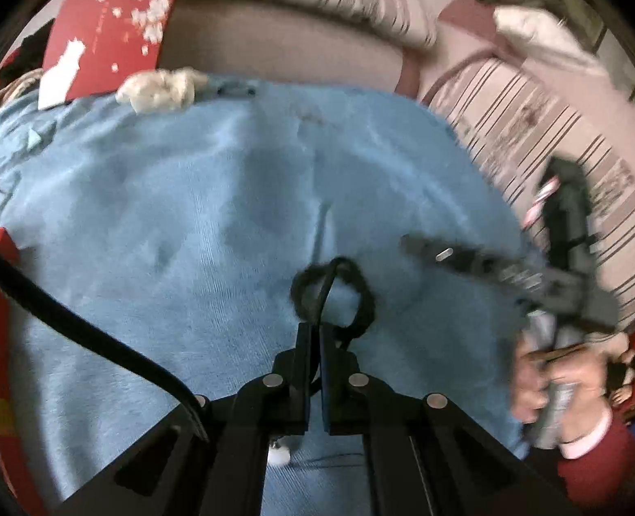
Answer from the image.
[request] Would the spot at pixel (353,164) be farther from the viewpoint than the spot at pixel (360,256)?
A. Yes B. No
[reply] A
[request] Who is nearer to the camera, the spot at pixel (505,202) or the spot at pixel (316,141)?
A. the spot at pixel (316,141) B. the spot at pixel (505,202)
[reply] A
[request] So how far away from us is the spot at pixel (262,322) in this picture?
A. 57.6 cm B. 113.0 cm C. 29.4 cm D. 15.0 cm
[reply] D
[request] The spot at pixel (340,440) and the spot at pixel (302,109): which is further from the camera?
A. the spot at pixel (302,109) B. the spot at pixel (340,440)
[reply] A
